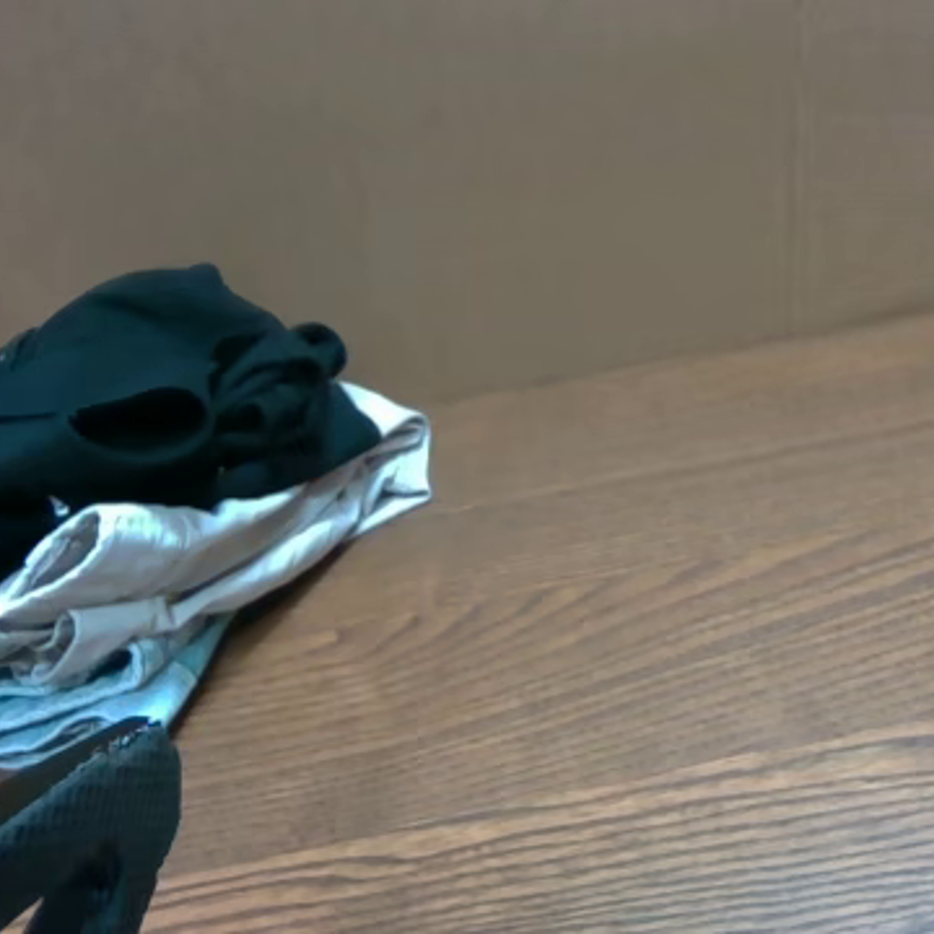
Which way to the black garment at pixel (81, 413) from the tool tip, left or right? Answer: left
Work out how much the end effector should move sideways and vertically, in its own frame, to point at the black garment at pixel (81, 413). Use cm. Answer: left by 19.2 cm, then down by 4.9 cm
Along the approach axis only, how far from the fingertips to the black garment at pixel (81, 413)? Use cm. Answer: 22.5 cm
